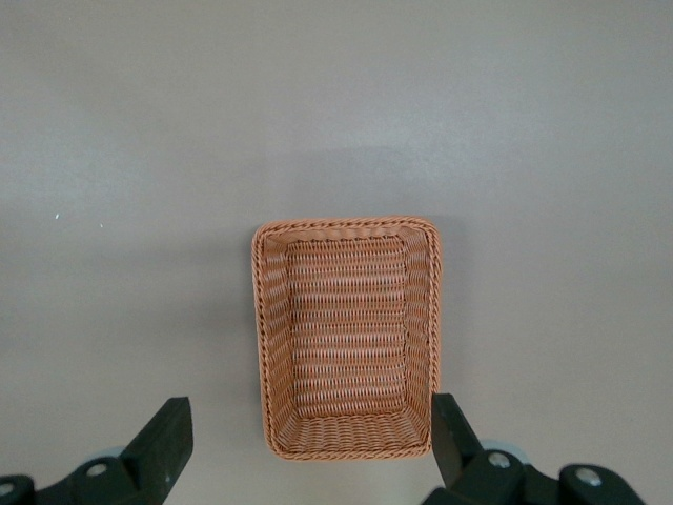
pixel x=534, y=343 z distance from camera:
0.599 m
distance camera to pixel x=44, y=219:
0.581 m
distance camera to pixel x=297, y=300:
0.590 m
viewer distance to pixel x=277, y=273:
0.563 m
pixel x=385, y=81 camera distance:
0.542 m
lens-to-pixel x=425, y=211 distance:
0.571 m
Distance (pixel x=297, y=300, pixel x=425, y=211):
0.222 m
